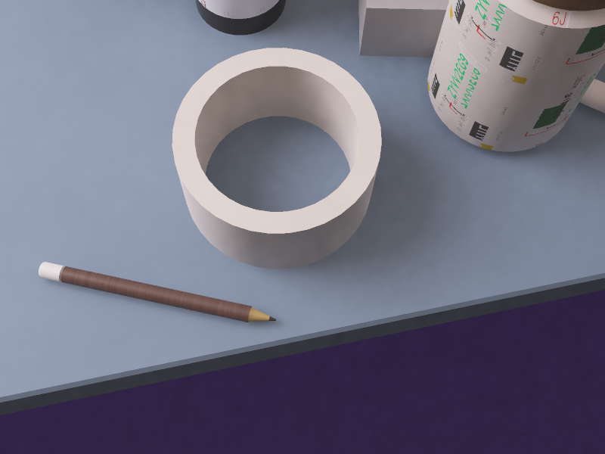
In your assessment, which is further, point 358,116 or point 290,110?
point 290,110

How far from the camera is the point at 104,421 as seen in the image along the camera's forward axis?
1045 mm

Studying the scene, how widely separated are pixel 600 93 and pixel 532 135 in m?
0.052

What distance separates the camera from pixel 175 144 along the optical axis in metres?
0.372

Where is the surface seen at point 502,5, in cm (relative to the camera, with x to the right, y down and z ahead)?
(8.1, -8.9, 32.6)

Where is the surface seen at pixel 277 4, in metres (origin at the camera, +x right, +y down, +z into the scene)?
(-0.013, -0.122, 0.445)

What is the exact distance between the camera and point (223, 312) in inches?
15.16

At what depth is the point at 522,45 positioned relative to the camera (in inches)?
13.31

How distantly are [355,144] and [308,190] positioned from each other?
0.040 m

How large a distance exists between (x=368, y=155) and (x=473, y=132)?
72mm

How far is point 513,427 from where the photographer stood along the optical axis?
3.448 ft

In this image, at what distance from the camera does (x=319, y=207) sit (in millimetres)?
361

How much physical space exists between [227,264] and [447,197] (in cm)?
11.8

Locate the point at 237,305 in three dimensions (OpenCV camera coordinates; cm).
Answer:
(-3.1, 3.7, 38.6)

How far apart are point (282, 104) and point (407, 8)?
80 mm

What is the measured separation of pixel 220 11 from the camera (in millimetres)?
435

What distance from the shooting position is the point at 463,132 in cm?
41.7

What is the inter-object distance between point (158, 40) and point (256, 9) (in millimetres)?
59

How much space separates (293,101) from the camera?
418 millimetres

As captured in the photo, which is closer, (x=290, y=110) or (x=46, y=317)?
(x=46, y=317)

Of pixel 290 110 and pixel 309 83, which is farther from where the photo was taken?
pixel 290 110
